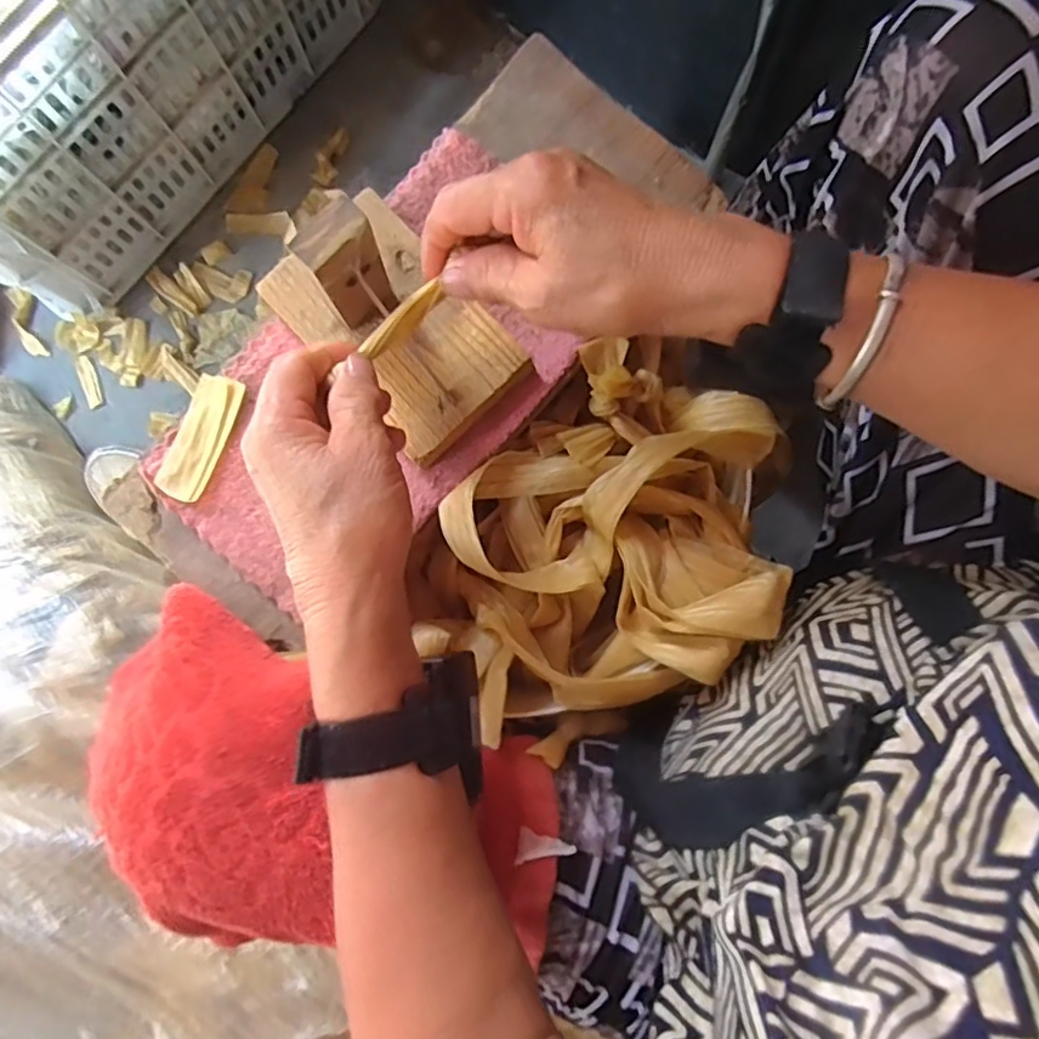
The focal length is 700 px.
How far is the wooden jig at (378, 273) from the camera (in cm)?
35.3
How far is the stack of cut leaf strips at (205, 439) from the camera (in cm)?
41.0
